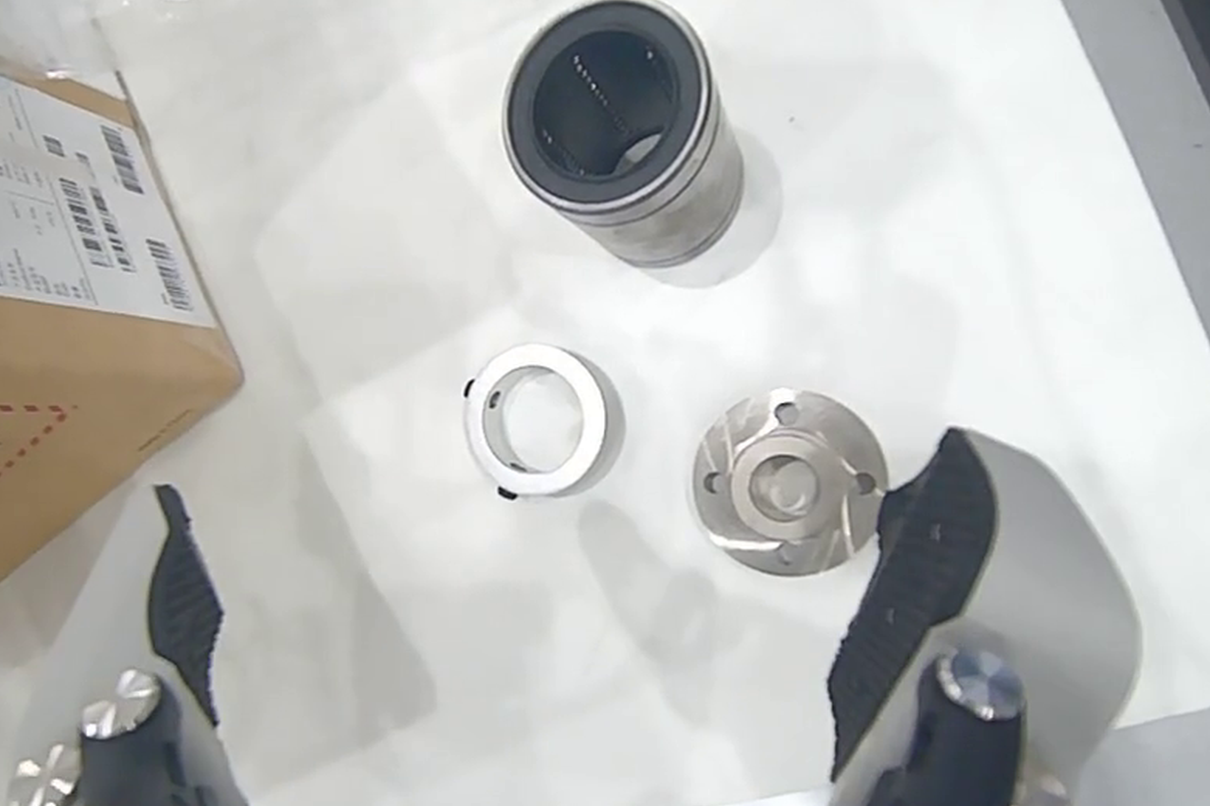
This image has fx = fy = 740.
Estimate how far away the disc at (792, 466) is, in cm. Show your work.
Real span ~ 5.8 cm
Edge pixels: (758, 571), (817, 393)
Apparent span = sqrt((817 - 758)**2 + (571 - 393)**2) = 188 px
Depth = focal length * real span / apparent span = 740 * 5.8 / 188 = 22.8 cm
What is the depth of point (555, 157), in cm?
18.4
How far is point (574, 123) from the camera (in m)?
0.20
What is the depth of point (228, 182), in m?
0.30
